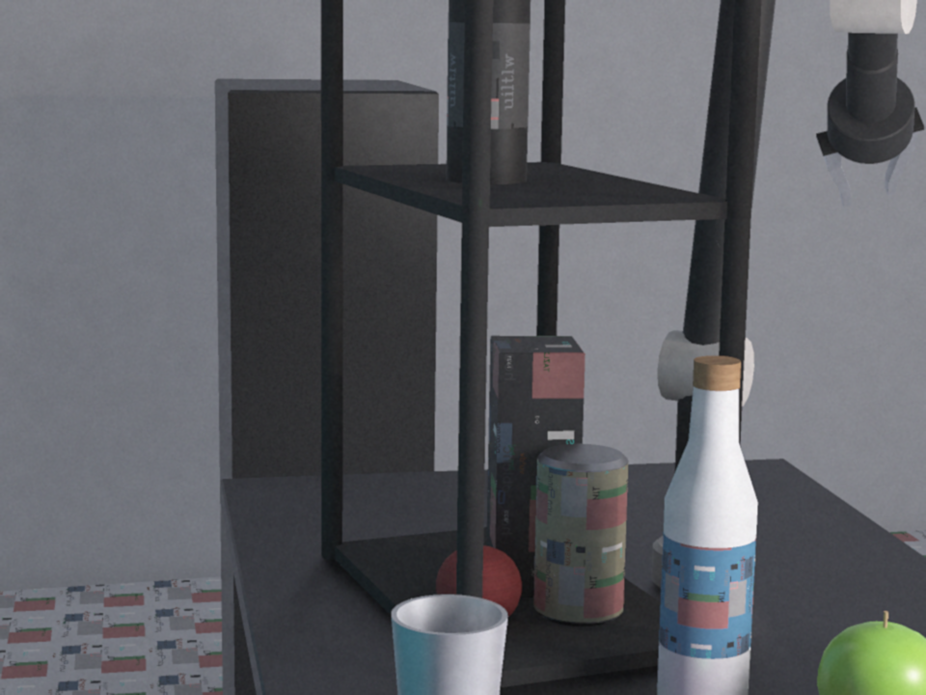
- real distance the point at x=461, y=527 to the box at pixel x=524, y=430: 0.17 meters
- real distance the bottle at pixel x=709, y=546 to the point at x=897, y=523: 3.06 meters
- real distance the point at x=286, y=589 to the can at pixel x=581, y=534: 0.26 meters
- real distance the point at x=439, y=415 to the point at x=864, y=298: 1.01 meters
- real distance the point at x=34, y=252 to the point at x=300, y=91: 1.21 meters
